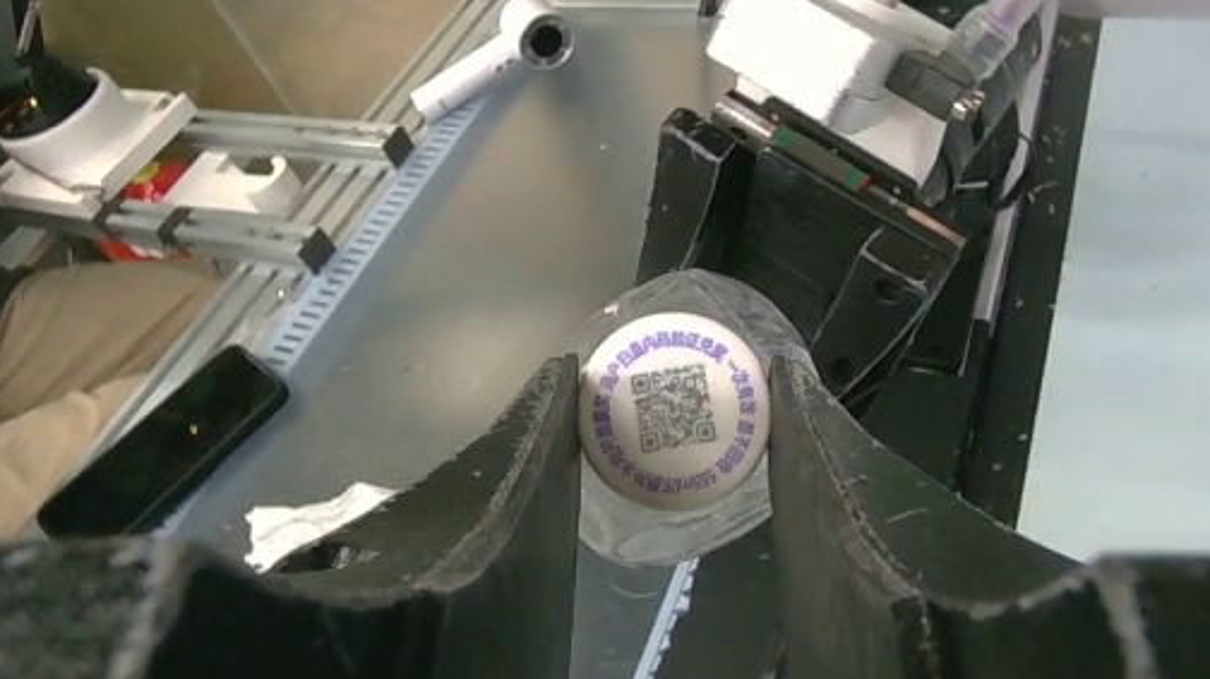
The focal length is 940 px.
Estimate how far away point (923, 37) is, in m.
0.21
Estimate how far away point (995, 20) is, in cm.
21.0
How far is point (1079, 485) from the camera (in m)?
0.49
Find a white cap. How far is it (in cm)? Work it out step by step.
Location: (673, 387)
Opposite edges: (582, 411), (769, 411)
Size in pixels = 769 - 582 = 187 px
Physical size ≈ 2.7 cm
Distance from the camera = focal length * physical size / size in pixels = 940 * 2.7 / 187 = 13.6 cm
